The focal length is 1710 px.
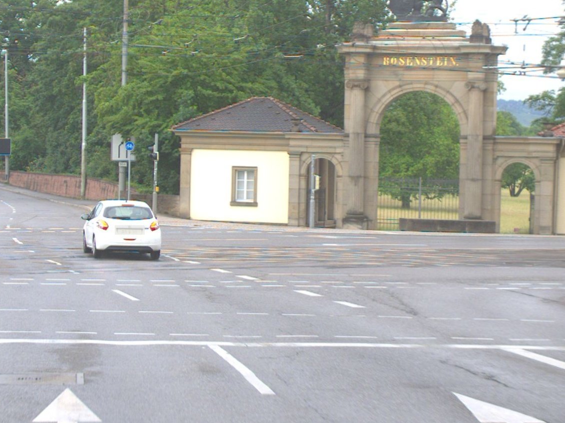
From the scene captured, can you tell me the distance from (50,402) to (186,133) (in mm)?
63961

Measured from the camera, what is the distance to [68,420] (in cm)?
1268

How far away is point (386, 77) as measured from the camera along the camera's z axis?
7326 centimetres

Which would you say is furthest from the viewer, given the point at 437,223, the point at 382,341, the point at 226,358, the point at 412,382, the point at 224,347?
the point at 437,223

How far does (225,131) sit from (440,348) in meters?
57.2

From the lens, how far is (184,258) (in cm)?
4581

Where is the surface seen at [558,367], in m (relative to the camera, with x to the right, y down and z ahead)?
(2.89, 1.63, 18.05)

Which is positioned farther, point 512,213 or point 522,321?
point 512,213

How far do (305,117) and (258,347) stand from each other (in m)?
57.8

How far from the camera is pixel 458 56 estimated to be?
7213cm

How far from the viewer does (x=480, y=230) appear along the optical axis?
64961 millimetres

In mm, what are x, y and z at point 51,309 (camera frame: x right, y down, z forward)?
(-3482, 1463, 25636)

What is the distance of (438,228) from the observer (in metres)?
64.0

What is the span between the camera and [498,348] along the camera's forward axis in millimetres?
20533

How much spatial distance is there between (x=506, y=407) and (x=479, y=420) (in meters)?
0.88

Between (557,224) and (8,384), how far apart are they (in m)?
58.5

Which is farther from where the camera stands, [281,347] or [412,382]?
[281,347]

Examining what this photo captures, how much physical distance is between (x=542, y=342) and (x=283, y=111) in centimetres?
5722

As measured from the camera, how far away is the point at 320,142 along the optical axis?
7430 centimetres

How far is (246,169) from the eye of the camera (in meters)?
77.2

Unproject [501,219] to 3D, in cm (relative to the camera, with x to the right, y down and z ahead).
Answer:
(916, 34, 7216)

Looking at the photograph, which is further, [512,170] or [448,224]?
[512,170]

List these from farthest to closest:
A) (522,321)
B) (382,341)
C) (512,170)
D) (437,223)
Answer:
(512,170)
(437,223)
(522,321)
(382,341)
